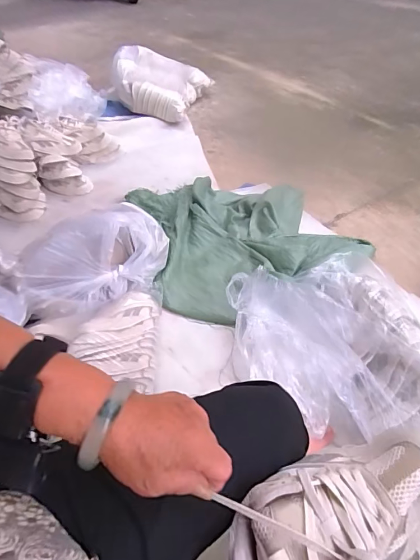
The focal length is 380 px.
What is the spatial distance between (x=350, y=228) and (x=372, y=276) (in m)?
0.39

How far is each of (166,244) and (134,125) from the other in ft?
3.33

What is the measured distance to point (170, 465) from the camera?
0.29 metres

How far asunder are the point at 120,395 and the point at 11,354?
0.08 metres

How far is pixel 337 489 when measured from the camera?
34.3 centimetres

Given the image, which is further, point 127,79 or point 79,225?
point 127,79

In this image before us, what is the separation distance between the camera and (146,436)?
28.5cm

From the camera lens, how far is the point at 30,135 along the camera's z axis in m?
1.35

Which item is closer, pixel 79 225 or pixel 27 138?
pixel 79 225

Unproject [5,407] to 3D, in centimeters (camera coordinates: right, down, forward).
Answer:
(-14.2, 8.8, 28.7)

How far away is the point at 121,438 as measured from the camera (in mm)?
280

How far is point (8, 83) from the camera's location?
1.44m

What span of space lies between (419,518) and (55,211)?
4.495 feet

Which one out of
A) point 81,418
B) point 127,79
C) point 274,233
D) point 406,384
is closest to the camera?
point 81,418

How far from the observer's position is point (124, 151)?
1621 mm

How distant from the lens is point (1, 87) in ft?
4.70

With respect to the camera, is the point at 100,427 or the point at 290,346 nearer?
the point at 100,427

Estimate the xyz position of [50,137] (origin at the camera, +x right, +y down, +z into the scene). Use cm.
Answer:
(-58.2, -52.5, 139.0)

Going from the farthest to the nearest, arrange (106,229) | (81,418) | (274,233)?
1. (274,233)
2. (106,229)
3. (81,418)

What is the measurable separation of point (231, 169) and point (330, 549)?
1.34m

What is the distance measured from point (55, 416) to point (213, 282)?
792 millimetres

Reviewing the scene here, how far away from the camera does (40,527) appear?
300 millimetres

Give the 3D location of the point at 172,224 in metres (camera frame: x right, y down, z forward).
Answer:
(-0.116, -0.180, 1.209)
